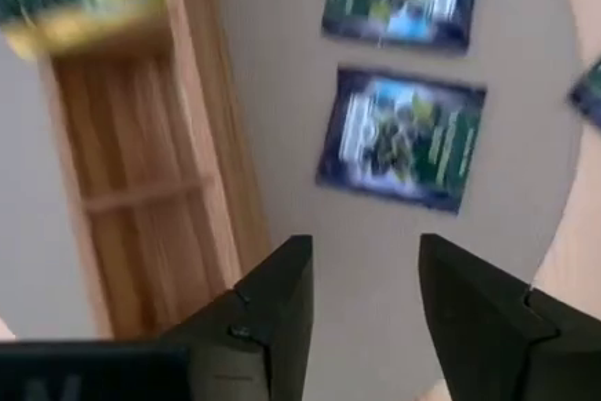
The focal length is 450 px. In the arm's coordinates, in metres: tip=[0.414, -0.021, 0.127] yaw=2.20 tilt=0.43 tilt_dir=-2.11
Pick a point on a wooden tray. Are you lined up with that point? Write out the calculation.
Wooden tray: at (138, 163)
Where the gripper would land: (391, 226)
Error right in the picture ≈ -0.137 m
Error up in the picture ≈ 0.035 m
Picture right, in the arm's axes = (cos(yaw), sin(yaw)) = (cos(2.20), sin(2.20)) = (-0.589, 0.808)
Picture up, in the arm's axes = (-sin(yaw), cos(yaw)) = (-0.808, -0.589)
Move = error right * picture right + error up * picture up = -0.137 * (-0.589, 0.808) + 0.035 * (-0.808, -0.589) = (0.052, -0.131) m
Goal = tip + move = (0.414, -0.021) + (0.052, -0.131) = (0.466, -0.152) m
Distance to move = sqrt(0.052^2 + (-0.131)^2) = 0.141 m
Lined up (within 0.02 m)? 0.141 >= 0.02, so no
